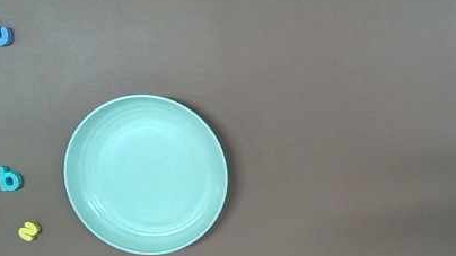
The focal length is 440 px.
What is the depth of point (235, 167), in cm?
55.0
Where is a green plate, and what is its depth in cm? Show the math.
Pixel: (146, 175)
Endpoints: (63, 175), (228, 175)
Apparent size = 228 - 63 = 165 px
Actual size ≈ 20.0 cm
Distance from the camera = focal length * actual size / apparent size = 440 * 20.0 / 165 = 53.3 cm
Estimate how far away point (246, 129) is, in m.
0.542
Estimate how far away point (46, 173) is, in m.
0.553
